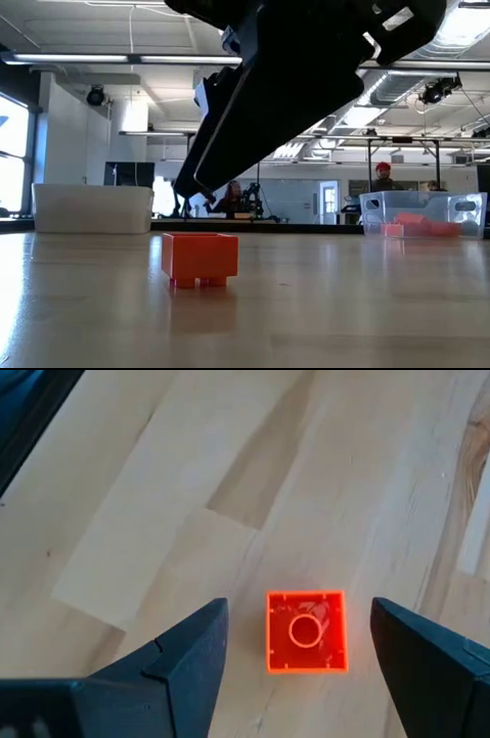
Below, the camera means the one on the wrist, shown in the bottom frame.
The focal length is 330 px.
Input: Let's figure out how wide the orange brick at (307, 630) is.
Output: About 0.03 metres.
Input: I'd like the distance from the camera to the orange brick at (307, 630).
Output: Close to 0.13 metres.
